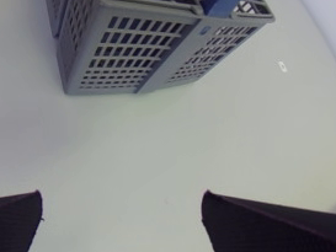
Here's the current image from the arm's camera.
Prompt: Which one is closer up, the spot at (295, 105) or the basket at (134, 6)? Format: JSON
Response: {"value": "basket at (134, 6)"}

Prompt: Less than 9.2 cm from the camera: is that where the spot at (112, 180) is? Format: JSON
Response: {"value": false}

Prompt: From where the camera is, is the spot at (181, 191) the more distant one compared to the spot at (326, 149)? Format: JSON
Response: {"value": false}

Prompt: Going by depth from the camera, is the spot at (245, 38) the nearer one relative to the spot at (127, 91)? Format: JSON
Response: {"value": true}

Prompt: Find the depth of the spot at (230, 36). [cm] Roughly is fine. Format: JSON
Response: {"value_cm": 20}

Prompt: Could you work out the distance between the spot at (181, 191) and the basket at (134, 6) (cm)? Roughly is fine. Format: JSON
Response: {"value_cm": 16}

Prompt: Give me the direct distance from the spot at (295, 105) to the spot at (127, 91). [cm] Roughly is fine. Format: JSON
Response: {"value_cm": 27}

